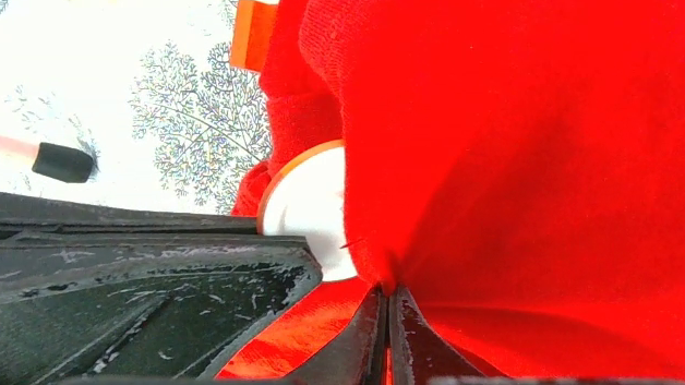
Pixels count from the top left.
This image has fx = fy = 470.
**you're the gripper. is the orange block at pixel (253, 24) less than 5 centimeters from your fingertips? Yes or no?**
no

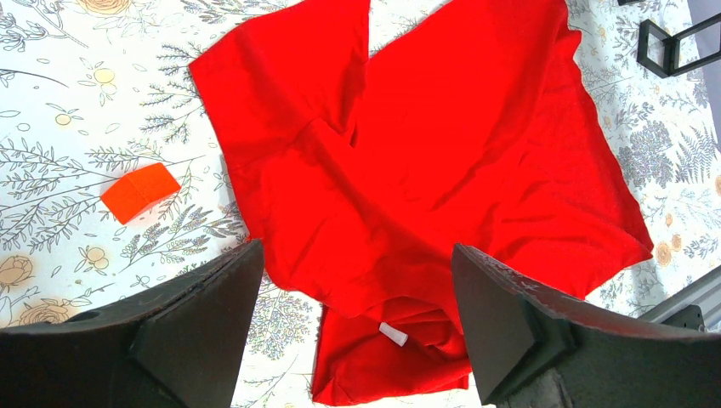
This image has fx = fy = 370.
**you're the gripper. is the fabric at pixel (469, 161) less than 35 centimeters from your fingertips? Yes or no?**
yes

